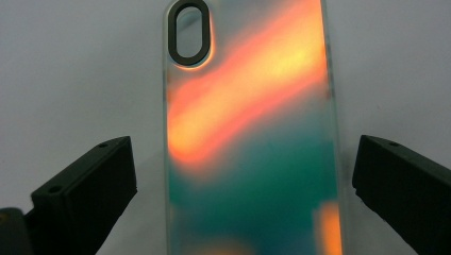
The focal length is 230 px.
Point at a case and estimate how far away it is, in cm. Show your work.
Position in the image: (249, 112)
Edges: (165, 129), (334, 125)
Apparent span = sqrt((334 - 165)^2 + (129 - 125)^2) = 169 px
True span: about 7.9 cm
Depth = focal length * true span / apparent span = 230 * 7.9 / 169 = 10.8 cm
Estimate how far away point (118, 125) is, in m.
0.116
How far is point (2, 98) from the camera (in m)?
0.125
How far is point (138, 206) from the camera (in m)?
0.111
